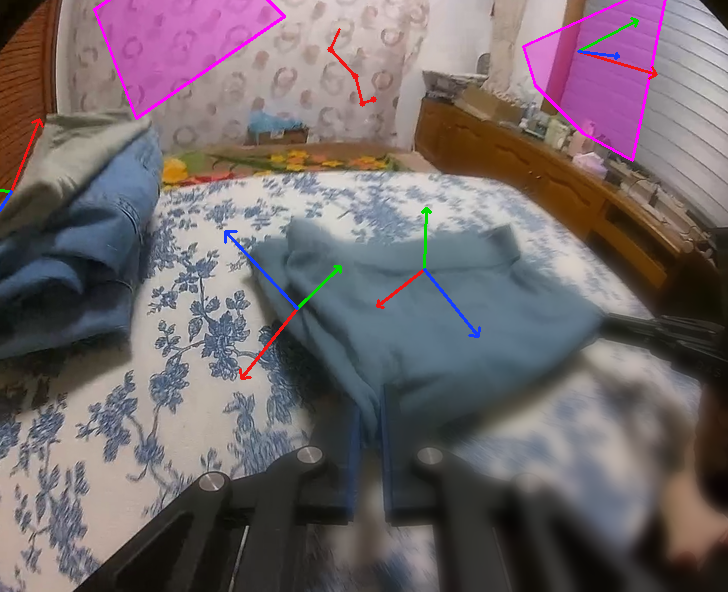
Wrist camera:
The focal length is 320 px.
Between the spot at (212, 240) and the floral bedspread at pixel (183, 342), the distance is 0.110 metres.
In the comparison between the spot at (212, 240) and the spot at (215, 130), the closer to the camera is the spot at (212, 240).
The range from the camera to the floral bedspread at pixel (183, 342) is 0.170 metres.
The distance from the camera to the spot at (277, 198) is 0.315 metres.
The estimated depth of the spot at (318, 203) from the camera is 0.318 metres.
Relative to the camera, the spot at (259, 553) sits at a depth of 0.040 metres.
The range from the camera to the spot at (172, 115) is 1.411 metres.
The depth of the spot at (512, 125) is 1.483 metres.
